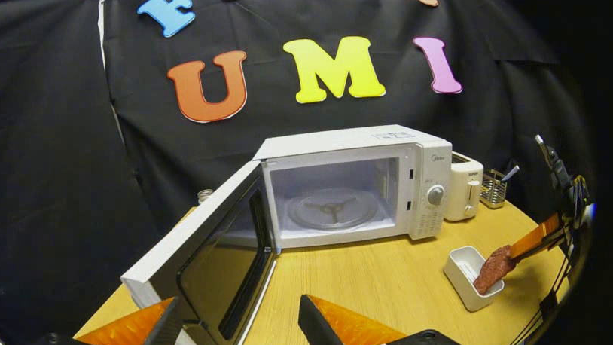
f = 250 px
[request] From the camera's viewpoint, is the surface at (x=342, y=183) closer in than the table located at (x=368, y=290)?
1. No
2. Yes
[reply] 1
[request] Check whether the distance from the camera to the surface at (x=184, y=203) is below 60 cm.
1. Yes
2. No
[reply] 2
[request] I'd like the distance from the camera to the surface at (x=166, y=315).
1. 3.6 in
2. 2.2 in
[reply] 1
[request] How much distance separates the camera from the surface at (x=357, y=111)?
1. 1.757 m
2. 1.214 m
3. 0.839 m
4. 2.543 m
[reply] 3
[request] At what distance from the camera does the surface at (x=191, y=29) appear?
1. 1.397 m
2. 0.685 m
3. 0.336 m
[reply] 2
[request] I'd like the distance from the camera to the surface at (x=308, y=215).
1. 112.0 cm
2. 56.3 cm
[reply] 2
